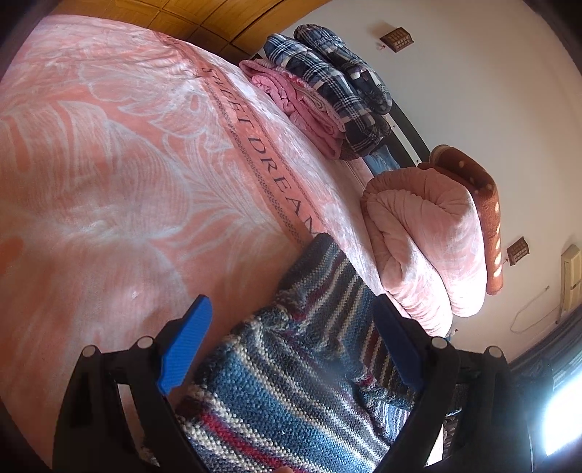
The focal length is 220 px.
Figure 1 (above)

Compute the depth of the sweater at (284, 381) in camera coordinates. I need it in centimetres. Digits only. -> 13.4
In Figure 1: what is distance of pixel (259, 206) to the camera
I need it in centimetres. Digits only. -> 24.2
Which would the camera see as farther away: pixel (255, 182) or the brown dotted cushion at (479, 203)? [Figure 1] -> brown dotted cushion at (479, 203)
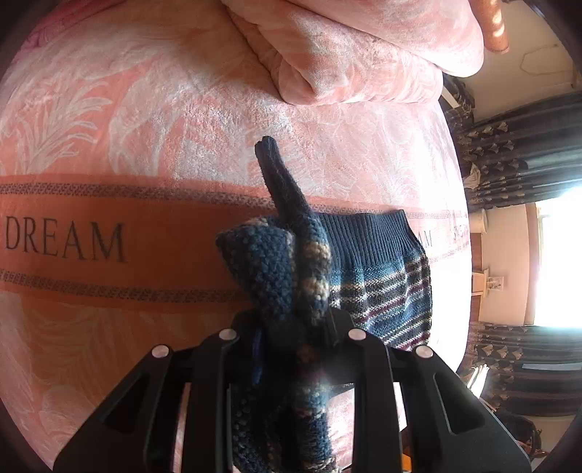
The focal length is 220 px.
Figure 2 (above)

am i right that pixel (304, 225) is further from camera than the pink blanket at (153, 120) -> nope
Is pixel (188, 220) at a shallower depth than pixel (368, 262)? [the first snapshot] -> yep
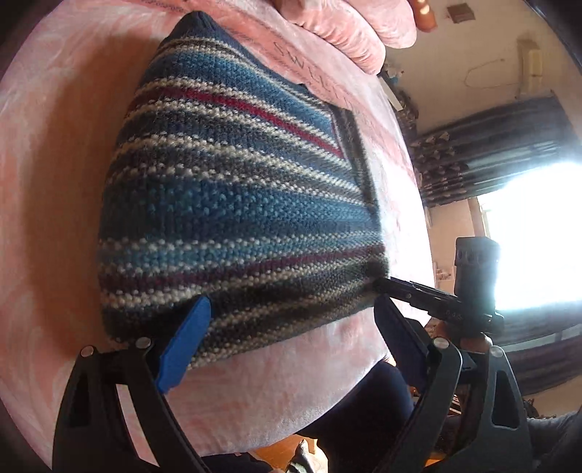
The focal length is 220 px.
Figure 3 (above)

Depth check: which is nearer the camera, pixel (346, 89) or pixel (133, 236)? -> pixel (133, 236)
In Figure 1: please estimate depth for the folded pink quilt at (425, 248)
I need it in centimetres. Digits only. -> 51.3
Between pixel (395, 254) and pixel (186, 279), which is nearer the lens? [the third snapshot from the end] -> pixel (186, 279)
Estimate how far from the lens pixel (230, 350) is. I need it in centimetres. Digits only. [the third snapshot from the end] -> 11.8
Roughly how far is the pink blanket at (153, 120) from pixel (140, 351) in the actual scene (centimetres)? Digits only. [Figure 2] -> 25.8
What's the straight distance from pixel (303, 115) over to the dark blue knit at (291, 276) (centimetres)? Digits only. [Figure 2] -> 29.7
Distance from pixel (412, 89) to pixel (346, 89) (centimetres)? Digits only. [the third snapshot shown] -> 214.3
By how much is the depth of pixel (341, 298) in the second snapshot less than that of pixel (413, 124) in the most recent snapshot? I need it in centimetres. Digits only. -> 173.8
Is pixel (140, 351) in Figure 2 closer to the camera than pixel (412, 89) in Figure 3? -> yep
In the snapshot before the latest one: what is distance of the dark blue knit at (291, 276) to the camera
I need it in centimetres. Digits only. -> 9.5
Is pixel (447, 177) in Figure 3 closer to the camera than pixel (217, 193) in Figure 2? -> nope
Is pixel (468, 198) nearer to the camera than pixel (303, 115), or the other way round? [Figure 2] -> pixel (303, 115)
